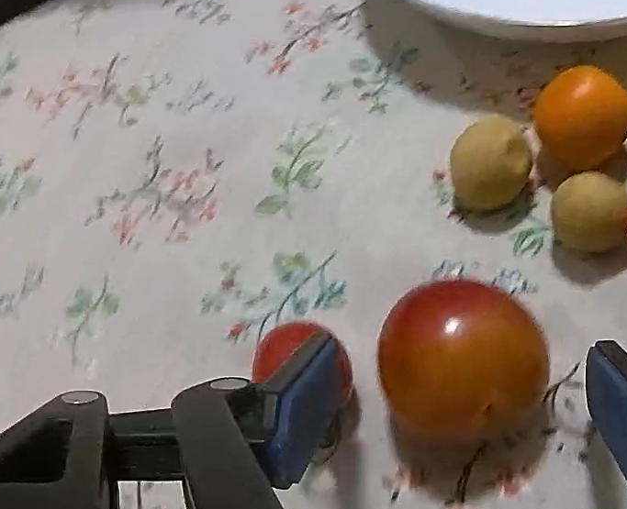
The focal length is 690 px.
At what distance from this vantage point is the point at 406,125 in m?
0.252

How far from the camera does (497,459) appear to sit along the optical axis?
171mm

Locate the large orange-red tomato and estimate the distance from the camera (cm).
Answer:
(464, 357), 15.4 cm

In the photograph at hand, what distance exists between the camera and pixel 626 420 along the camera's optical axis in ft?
0.346

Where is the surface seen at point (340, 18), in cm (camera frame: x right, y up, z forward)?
(1.0, 10.8, 30.4)

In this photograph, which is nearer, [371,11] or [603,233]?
[603,233]

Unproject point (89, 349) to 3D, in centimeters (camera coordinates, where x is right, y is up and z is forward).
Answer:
(-7.7, -3.3, 22.5)

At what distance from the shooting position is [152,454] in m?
0.099

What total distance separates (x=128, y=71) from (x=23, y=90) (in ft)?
0.215

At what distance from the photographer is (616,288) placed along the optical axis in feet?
0.621

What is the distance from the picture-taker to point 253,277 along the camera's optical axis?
0.227 meters

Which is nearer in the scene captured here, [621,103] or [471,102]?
[621,103]

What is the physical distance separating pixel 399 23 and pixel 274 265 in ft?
0.437

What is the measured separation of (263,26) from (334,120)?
0.273 feet

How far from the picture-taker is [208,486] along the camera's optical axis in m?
0.080

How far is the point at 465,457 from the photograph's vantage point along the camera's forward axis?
174 millimetres

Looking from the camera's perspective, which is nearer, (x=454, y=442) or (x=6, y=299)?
(x=454, y=442)

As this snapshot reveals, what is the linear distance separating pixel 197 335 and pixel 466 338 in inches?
3.79
